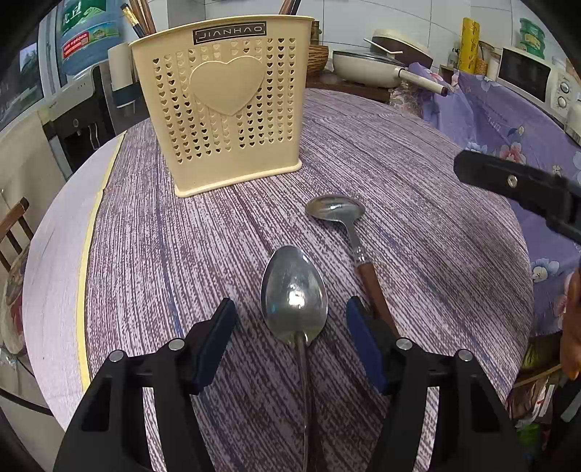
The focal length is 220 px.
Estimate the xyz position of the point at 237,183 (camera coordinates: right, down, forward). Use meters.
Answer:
(-0.051, -0.058, 0.204)

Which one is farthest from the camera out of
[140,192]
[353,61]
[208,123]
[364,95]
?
[364,95]

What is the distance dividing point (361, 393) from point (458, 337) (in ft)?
0.250

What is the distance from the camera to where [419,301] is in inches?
4.96

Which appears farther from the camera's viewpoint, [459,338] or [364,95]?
[364,95]

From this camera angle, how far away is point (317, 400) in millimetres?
92

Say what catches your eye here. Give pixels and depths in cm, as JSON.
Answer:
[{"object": "brown-handled spoon", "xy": [374, 287], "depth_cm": 12.1}, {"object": "utensil holder", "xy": [221, 105], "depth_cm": 14.3}, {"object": "all-steel spoon", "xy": [295, 294], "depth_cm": 11.3}]

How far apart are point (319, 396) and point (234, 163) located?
0.192 m

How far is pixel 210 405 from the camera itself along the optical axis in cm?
8.8

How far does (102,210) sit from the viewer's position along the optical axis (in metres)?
0.186

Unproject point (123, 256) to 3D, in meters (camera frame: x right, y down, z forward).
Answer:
(-0.140, 0.011, 0.148)

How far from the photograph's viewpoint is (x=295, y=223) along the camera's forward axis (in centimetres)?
17.0

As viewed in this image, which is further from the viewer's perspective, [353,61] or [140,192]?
[353,61]

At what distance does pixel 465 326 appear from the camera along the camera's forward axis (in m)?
0.111

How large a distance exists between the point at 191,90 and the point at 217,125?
0.039 m

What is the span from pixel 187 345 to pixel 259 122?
173 millimetres

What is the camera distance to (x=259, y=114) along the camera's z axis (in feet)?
0.537

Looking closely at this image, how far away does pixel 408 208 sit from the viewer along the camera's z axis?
185 millimetres
